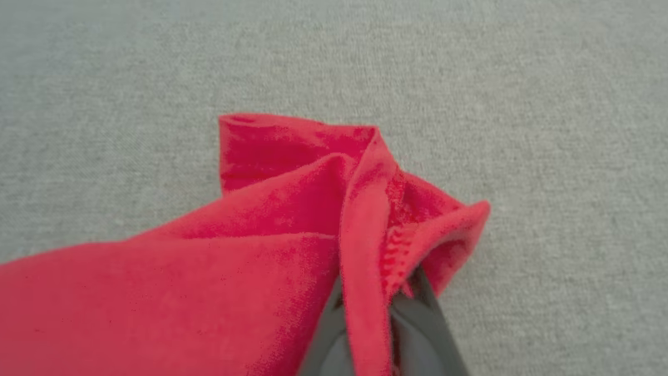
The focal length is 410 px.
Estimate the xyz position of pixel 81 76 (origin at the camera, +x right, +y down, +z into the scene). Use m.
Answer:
(-0.113, -0.050, 0.195)

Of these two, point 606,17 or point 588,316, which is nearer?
point 588,316

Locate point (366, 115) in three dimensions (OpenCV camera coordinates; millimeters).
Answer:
(14, -30, 171)

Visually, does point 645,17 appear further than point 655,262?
Yes

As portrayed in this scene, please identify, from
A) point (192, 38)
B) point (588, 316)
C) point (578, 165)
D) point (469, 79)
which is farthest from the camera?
point (192, 38)

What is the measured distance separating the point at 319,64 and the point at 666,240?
156 mm

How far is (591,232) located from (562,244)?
0.013 m

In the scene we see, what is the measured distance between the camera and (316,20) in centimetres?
21.8

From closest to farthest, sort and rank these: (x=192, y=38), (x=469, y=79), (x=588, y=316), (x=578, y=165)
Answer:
1. (x=588, y=316)
2. (x=578, y=165)
3. (x=469, y=79)
4. (x=192, y=38)

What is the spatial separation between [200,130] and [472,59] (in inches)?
4.97

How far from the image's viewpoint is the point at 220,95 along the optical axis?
182mm

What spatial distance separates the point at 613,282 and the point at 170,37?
0.219 m

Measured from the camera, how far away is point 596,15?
0.218 metres

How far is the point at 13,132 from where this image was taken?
6.84 inches

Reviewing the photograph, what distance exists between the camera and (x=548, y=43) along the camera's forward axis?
0.657ft

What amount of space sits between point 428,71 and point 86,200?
0.482 feet

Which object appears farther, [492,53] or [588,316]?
[492,53]

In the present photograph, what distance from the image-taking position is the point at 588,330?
115 mm

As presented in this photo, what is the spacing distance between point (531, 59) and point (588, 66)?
2.7cm

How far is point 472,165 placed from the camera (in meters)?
0.153

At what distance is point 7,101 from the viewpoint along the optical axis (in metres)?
0.186

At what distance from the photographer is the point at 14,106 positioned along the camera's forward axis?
18.4 cm

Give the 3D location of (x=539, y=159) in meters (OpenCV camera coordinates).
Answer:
(0.080, -0.011, 0.154)
